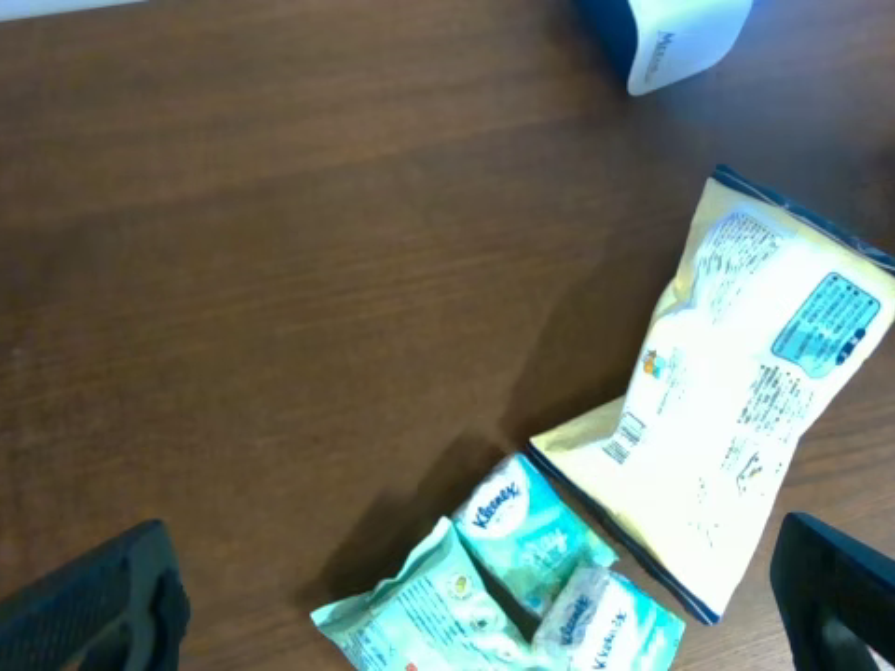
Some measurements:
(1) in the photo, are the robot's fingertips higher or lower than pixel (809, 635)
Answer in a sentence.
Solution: In the photo, the robot's fingertips appear higher than pixel (809, 635).
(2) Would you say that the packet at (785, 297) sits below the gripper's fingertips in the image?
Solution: No.
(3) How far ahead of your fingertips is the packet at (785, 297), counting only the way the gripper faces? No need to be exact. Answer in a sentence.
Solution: Ignoring sideways offset, the packet at (785, 297) is ahead of the fingertips along the tool axis by 24 cm.
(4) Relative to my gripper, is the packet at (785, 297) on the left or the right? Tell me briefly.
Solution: The packet at (785, 297) lies to the gripper's right.
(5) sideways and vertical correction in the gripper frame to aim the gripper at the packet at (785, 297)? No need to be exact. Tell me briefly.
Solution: It's 17 cm to the right and 5 cm down.
